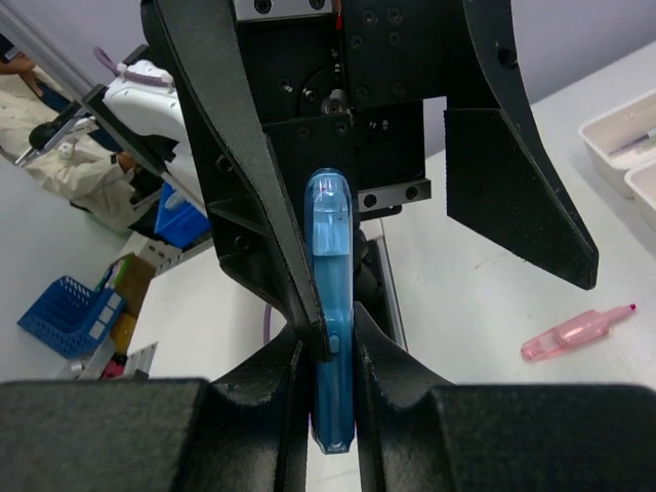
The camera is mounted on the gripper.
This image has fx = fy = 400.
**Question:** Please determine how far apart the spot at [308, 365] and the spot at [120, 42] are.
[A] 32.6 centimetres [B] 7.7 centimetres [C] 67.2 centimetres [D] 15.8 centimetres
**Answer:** [C] 67.2 centimetres

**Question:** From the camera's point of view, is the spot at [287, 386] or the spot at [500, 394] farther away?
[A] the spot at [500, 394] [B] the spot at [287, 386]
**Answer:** [B] the spot at [287, 386]

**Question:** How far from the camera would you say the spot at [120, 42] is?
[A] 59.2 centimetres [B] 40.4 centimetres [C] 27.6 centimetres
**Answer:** [A] 59.2 centimetres

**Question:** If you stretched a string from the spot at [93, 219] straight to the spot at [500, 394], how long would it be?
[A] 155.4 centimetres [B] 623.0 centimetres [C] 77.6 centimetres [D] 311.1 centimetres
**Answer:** [D] 311.1 centimetres

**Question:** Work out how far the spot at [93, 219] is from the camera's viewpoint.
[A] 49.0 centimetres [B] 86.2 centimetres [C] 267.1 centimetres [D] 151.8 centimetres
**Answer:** [C] 267.1 centimetres

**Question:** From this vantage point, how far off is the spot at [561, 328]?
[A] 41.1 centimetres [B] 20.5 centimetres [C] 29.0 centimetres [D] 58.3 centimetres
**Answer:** [A] 41.1 centimetres

